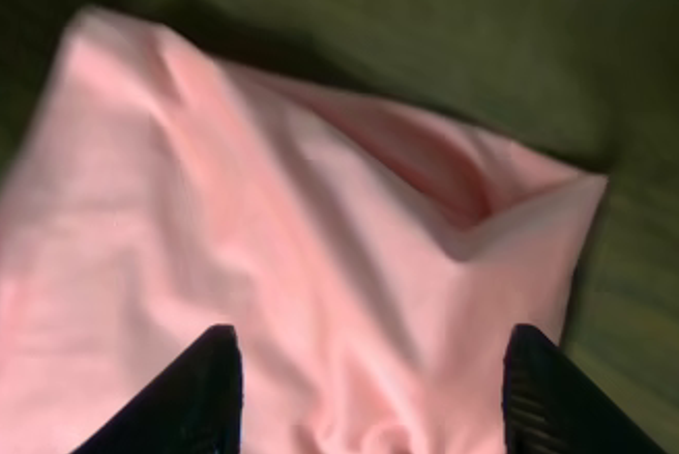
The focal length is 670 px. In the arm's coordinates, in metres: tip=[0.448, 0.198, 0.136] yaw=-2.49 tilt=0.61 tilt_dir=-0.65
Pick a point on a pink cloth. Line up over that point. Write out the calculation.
Pink cloth: at (234, 195)
Going straight down, the gripper lands at: (435, 308)
Offset right in the picture ≈ -0.065 m
Offset up in the picture ≈ 0.032 m
Picture right, in the arm's axes = (cos(yaw), sin(yaw)) = (cos(-2.49), sin(-2.49)) = (-0.795, -0.606)
Picture up, in the arm's axes = (-sin(yaw), cos(yaw)) = (0.606, -0.795)
Move = offset right × picture right + offset up × picture up = -0.065 × (-0.795, -0.606) + 0.032 × (0.606, -0.795) = (0.071, 0.014) m
Goal = tip + move = (0.448, 0.198) + (0.071, 0.014) = (0.519, 0.212) m
Length of the move = √(0.071² + 0.014²) = 0.072 m
Already lined up (within 0.02 m)? 0.072 ≥ 0.02, so no
